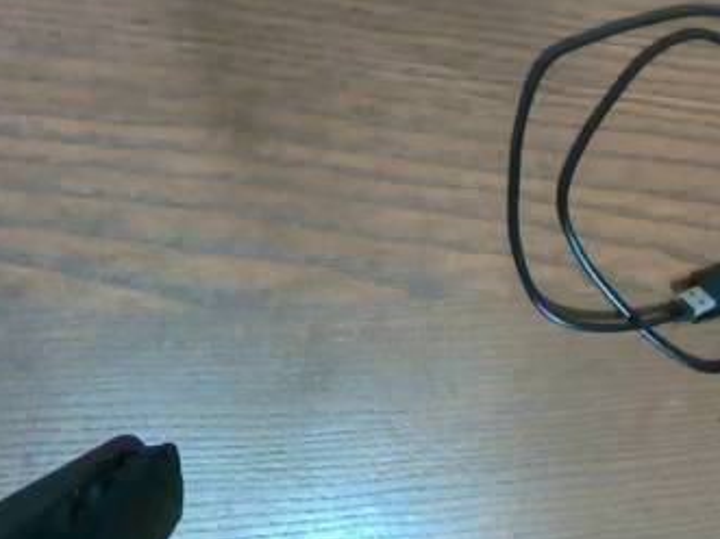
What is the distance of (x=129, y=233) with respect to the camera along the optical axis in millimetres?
284

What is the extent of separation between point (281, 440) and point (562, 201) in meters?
0.155

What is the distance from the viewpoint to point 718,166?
0.317m

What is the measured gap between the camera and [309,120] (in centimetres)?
29.1

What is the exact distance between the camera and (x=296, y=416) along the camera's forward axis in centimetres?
29.6

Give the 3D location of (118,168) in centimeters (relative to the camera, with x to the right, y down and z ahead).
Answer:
(-8.9, -3.9, 28.2)

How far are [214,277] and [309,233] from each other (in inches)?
1.58

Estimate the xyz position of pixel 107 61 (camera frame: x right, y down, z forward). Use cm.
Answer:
(-9.3, -7.8, 28.0)

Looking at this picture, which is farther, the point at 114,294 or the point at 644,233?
the point at 644,233

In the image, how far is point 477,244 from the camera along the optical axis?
0.303 meters

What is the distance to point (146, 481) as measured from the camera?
0.096m

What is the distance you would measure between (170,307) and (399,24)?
0.479 ft

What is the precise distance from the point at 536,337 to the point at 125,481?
24.2cm

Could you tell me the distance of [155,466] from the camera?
0.098 metres

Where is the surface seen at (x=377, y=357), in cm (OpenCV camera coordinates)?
(0.8, 3.6, 29.9)

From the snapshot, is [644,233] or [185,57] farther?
[644,233]

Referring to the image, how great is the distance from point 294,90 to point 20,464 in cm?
17.1

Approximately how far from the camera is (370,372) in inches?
11.78

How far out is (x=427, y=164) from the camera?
29.8cm

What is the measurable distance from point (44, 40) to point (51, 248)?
0.077m

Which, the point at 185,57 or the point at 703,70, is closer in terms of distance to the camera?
the point at 185,57
